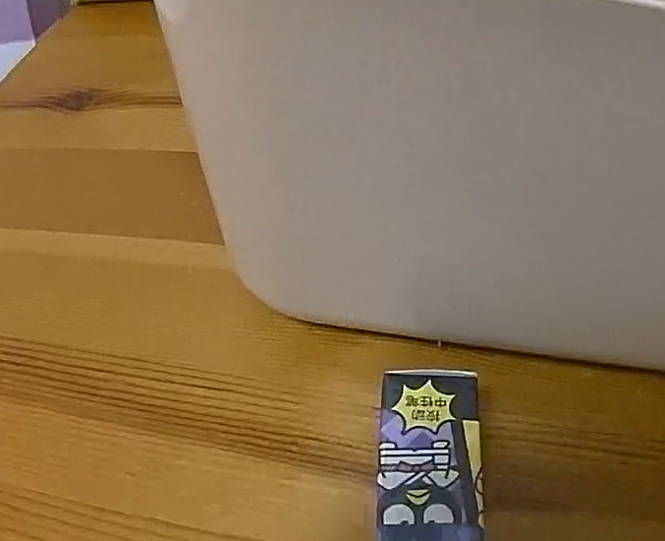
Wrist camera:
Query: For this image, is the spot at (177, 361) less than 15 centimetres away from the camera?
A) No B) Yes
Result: A)
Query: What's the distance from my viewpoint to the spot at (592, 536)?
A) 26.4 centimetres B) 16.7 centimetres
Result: B)
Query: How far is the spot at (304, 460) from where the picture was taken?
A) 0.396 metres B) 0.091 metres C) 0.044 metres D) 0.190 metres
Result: D)
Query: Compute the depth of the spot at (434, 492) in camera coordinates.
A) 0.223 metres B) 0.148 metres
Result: B)
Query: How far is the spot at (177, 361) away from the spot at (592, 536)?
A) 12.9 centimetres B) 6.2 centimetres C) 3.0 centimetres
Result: A)
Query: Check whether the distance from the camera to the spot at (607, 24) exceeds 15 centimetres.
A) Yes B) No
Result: B)
